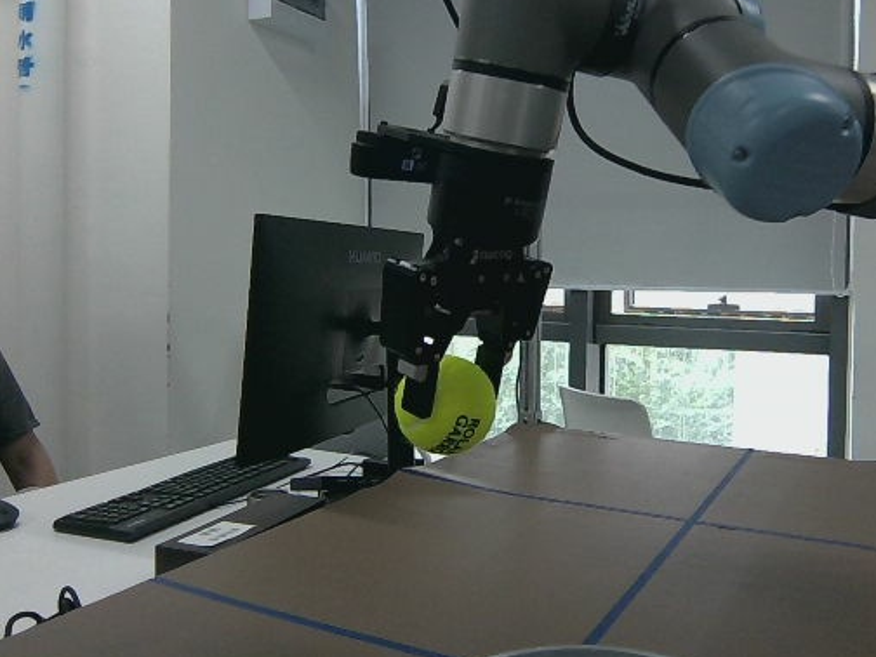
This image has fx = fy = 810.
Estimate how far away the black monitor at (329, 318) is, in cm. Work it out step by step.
Actual size ≈ 31.8 cm
Opposite edges: (318, 445), (338, 224)
Size in pixels = √((338 - 318)² + (445 - 224)²) = 222 px
Depth = focal length × actual size / size in pixels = 810 × 31.8 / 222 = 116.0 cm
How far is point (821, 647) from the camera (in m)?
0.618
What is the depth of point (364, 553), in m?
0.799
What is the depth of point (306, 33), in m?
2.674
